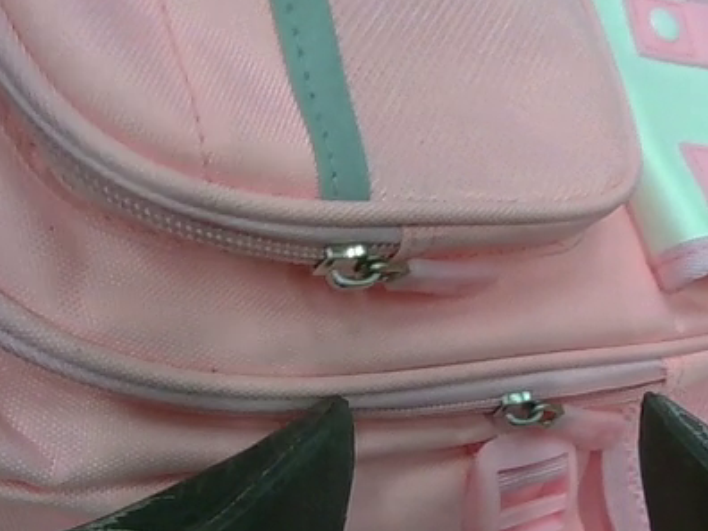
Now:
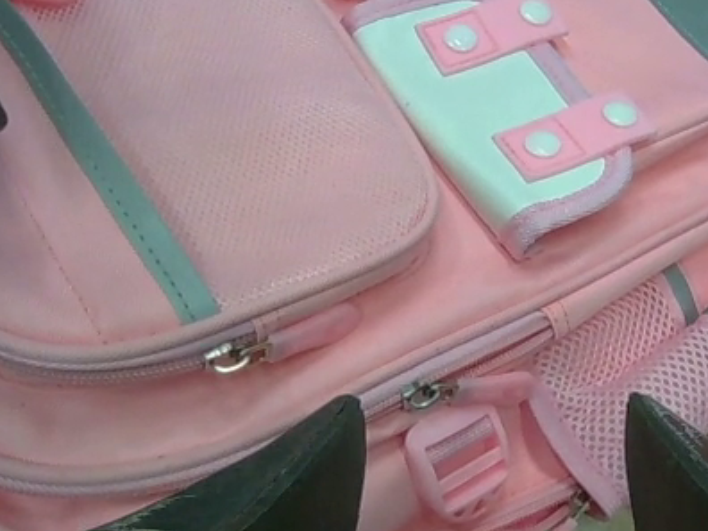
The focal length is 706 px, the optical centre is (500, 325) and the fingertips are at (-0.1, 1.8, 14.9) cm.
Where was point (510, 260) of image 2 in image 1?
[658, 289]
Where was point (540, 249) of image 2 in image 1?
[689, 289]
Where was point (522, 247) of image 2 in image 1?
[686, 278]
